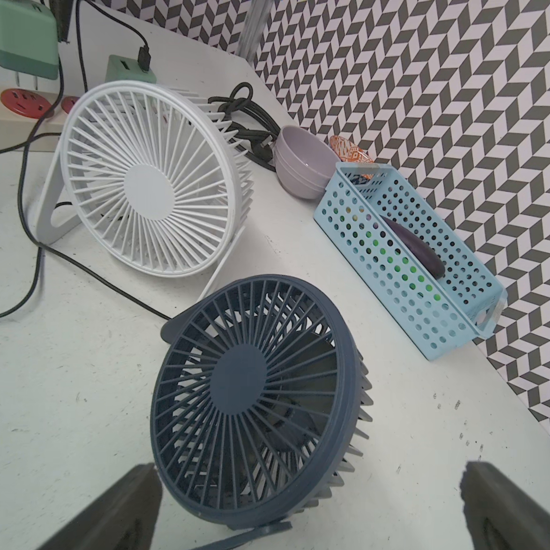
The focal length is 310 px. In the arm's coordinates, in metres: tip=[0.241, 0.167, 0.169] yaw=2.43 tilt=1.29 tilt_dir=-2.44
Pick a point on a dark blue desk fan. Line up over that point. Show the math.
Dark blue desk fan: at (248, 374)
Spot straight below the gripper: (171, 547)
Gap right in the image ≈ 0.000 m
Gap up in the image ≈ 0.060 m
Image right, in the arm's axes = (cos(yaw), sin(yaw)) = (cos(2.43), sin(2.43)) = (-0.757, 0.653)
Image up, in the arm's axes = (-sin(yaw), cos(yaw)) = (-0.653, -0.757)
Move = gap right × image right + gap up × image up = 0.000 × (-0.757, 0.653) + 0.060 × (-0.653, -0.757) = (-0.039, -0.045) m
Target = tip + move = (0.241, 0.167) + (-0.039, -0.045) = (0.202, 0.122) m
Length of the move = √((-0.039)² + (-0.045)²) = 0.060 m
Already lined up (within 0.02 m)? 0.060 ≥ 0.02, so no
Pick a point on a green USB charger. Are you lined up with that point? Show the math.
Green USB charger: at (22, 36)
Spot straight below the gripper: (171, 547)
Gap right in the image ≈ -0.220 m
Gap up in the image ≈ 0.279 m
Image right, in the arm's axes = (cos(yaw), sin(yaw)) = (cos(2.43), sin(2.43)) = (-0.757, 0.653)
Image up, in the arm's axes = (-sin(yaw), cos(yaw)) = (-0.653, -0.757)
Move = gap right × image right + gap up × image up = -0.220 × (-0.757, 0.653) + 0.279 × (-0.653, -0.757) = (-0.016, -0.355) m
Target = tip + move = (0.241, 0.167) + (-0.016, -0.355) = (0.225, -0.188) m
Length of the move = √((-0.016)² + (-0.355)²) = 0.355 m
Lined up (within 0.02 m)? 0.355 ≥ 0.02, so no
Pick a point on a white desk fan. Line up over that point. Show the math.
White desk fan: at (145, 179)
Spot straight below the gripper: (171, 547)
Gap right in the image ≈ -0.093 m
Gap up in the image ≈ 0.180 m
Image right, in the arm's axes = (cos(yaw), sin(yaw)) = (cos(2.43), sin(2.43)) = (-0.757, 0.653)
Image up, in the arm's axes = (-sin(yaw), cos(yaw)) = (-0.653, -0.757)
Move = gap right × image right + gap up × image up = -0.093 × (-0.757, 0.653) + 0.180 × (-0.653, -0.757) = (-0.047, -0.197) m
Target = tip + move = (0.241, 0.167) + (-0.047, -0.197) = (0.194, -0.030) m
Length of the move = √((-0.047)² + (-0.197)²) = 0.203 m
Already lined up (within 0.02 m)? 0.203 ≥ 0.02, so no
